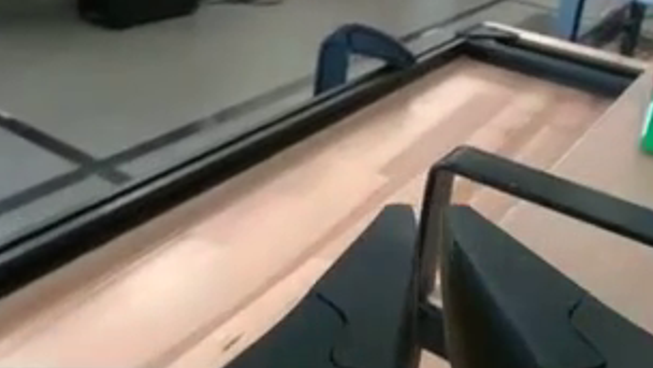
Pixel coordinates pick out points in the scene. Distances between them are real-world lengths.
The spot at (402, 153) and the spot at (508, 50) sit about 296 millimeters from each other.
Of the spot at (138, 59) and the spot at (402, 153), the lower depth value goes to the spot at (402, 153).
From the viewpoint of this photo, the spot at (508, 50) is 775 millimeters away.
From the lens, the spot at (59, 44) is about 3182 millimeters away.
